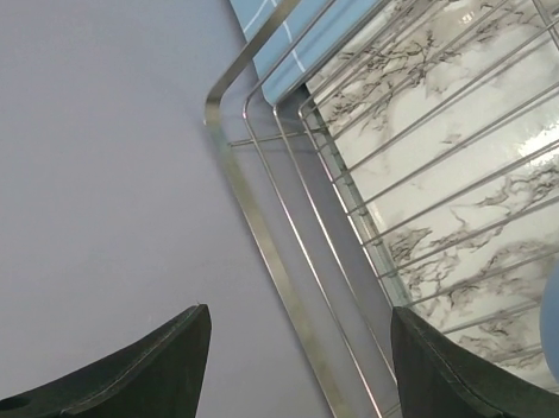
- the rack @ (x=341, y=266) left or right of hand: Right
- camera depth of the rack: 14.9 inches
